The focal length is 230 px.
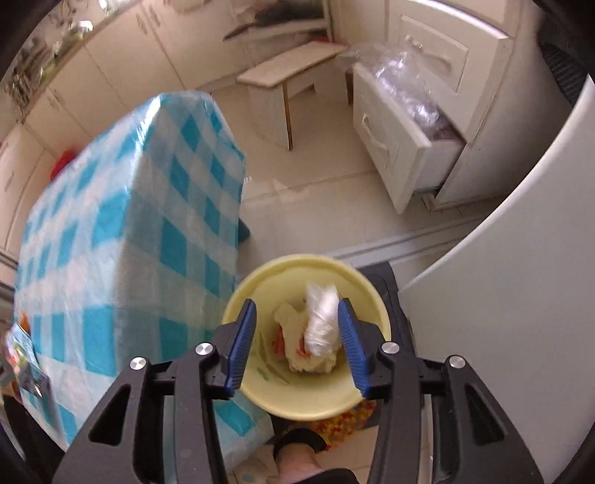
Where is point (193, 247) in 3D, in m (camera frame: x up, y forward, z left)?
(0.002, 0.290, 0.142)

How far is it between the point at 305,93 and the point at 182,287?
95.1cm

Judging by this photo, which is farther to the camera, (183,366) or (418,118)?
(418,118)

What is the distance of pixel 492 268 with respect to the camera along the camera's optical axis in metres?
0.15

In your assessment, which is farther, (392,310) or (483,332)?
(392,310)

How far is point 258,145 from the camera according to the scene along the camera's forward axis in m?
0.75

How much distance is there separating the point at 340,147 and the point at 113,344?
0.75 meters

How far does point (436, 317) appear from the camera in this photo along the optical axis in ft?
0.95

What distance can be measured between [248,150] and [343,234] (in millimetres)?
455

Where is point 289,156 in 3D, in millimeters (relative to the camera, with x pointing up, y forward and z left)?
(300, 702, 25)

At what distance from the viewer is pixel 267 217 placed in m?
0.63

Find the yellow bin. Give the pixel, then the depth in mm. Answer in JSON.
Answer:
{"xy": [257, 287], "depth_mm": 314}

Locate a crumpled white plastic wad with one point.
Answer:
(322, 320)

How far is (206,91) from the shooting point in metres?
0.96

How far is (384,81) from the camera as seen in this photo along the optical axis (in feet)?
1.09

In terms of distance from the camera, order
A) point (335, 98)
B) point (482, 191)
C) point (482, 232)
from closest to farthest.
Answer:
point (482, 232) < point (482, 191) < point (335, 98)

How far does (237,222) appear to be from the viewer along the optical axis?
0.48 m

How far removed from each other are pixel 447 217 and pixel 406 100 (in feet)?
1.23

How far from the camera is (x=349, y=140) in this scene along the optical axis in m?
0.69
